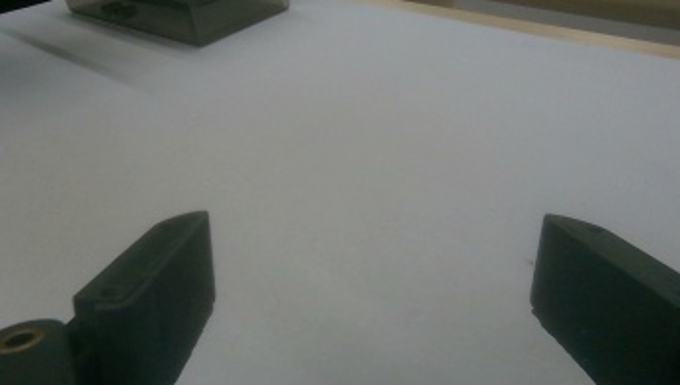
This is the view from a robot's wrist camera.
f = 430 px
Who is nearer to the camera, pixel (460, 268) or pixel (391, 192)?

pixel (460, 268)

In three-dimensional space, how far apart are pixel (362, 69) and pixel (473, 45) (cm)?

roughly 10.9 centimetres

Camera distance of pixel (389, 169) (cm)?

roughly 24.1 centimetres

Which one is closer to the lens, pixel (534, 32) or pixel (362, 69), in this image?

pixel (362, 69)

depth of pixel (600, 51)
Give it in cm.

roughly 36.1 centimetres

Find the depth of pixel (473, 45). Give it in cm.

roughly 37.5 centimetres

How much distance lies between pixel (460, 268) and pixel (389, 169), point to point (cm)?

roughly 7.6 centimetres

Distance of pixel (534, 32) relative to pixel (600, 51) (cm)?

roughly 6.0 centimetres

